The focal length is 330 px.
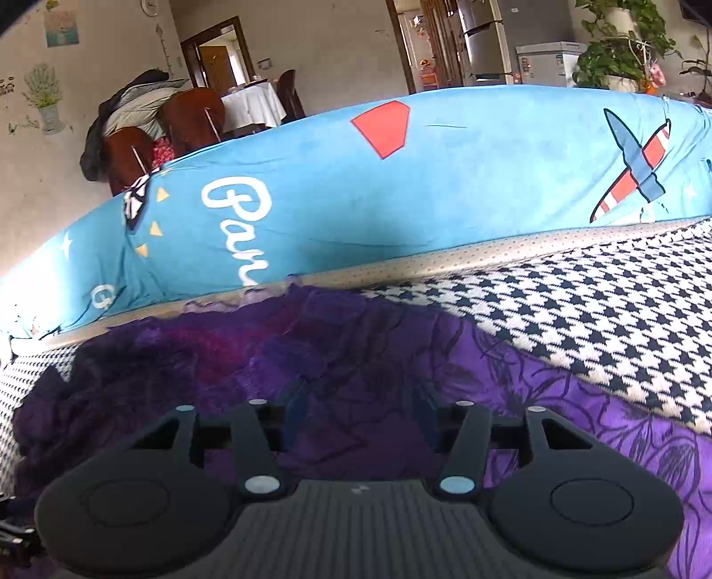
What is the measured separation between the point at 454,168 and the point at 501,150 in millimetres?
55

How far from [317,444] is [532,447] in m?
0.158

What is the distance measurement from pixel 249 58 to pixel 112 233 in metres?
3.974

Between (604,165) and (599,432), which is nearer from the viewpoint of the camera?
(599,432)

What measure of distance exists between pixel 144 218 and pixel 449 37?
425.3 centimetres

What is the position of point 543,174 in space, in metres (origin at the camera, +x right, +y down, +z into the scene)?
(0.193, -0.141, 0.287)

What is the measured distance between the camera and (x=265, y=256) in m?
0.354

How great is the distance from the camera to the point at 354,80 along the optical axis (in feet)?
10.190

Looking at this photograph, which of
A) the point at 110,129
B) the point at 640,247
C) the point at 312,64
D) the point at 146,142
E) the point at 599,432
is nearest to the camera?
the point at 599,432

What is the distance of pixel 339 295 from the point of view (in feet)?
0.932

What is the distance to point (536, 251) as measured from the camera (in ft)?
0.953

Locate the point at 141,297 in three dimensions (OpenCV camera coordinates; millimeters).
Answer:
(-301, -18, 389)

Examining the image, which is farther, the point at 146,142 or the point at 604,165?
the point at 146,142

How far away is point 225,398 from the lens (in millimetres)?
240

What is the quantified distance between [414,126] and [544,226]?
0.171 m

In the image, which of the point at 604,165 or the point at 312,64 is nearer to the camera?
the point at 604,165

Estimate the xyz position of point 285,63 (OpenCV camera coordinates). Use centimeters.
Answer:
(-84.9, -284.6, 298.2)

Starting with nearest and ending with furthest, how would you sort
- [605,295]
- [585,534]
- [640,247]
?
[585,534]
[605,295]
[640,247]

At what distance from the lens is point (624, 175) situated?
267mm

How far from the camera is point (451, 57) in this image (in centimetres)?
307.2

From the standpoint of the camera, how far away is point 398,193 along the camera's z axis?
0.315 meters

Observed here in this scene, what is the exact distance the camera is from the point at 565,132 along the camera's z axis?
26.6cm

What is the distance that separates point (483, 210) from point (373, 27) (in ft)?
12.827
